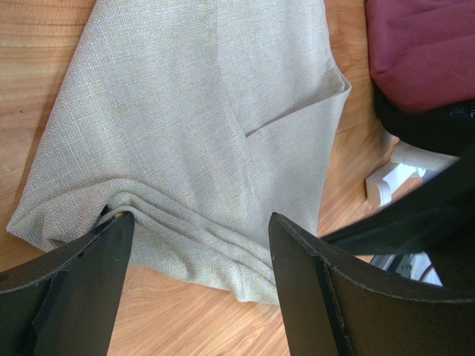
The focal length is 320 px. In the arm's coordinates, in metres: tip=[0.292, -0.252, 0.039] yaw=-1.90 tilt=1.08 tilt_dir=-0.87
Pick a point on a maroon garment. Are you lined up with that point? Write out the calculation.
Maroon garment: at (441, 40)
Going straight down, the gripper lands at: (161, 215)
Error right in the image ~ 0.342 m
Error up in the image ~ 0.177 m
Image right, in the arm's axes = (cos(yaw), sin(yaw)) = (cos(-1.90), sin(-1.90)) = (-0.323, -0.946)
Image up, in the arm's axes = (-sin(yaw), cos(yaw)) = (0.946, -0.323)
Move = error right * image right + error up * image up = 0.342 * (-0.323, -0.946) + 0.177 * (0.946, -0.323) = (0.057, -0.381) m
New position = tip + move = (0.292, -0.252) + (0.057, -0.381) = (0.349, -0.633) m
Length of the move = sqrt(0.057**2 + (-0.381)**2) = 0.385 m
Lined up (within 0.02 m)? 0.385 >= 0.02, so no
